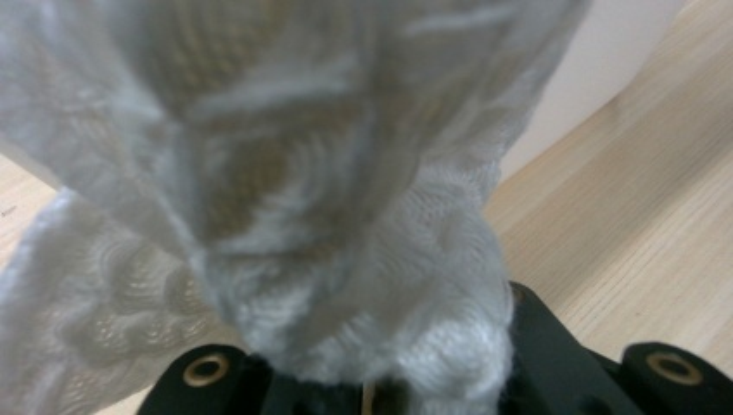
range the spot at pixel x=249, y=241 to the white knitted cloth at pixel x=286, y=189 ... 0.011 m
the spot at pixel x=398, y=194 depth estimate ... 0.064 m
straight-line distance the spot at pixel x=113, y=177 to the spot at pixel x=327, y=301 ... 0.041 m
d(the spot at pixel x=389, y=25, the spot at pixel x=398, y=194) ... 0.026 m
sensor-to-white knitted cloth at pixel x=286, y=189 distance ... 0.058 m
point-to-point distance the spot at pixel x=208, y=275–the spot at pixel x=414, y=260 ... 0.034 m
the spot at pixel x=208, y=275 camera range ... 0.062 m
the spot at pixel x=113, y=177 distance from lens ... 0.061 m
